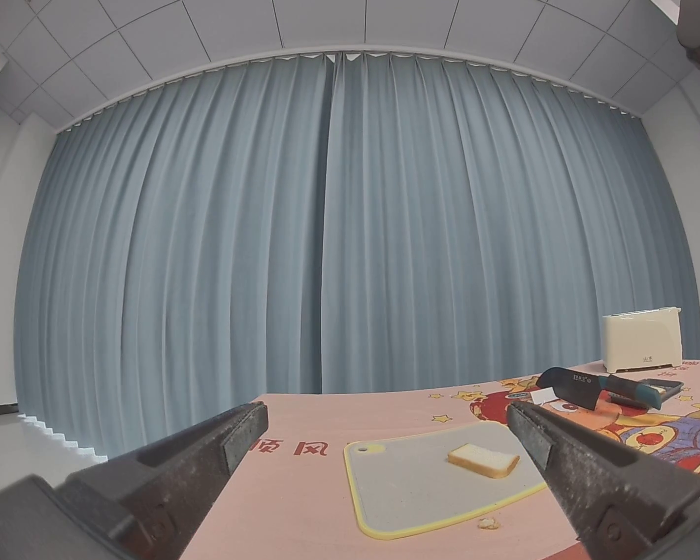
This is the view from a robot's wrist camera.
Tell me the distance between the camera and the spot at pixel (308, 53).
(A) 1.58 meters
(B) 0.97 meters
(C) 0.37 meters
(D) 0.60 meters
A
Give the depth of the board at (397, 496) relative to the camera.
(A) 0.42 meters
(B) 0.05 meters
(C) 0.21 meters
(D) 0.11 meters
C
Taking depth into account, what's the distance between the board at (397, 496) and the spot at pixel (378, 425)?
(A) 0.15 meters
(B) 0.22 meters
B
